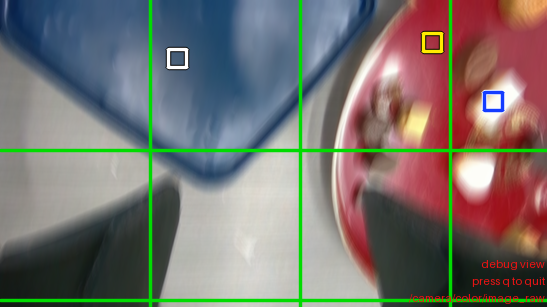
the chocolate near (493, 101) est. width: 2.4 cm
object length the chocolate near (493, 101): 3.9 cm
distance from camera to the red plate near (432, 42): 24.9 cm
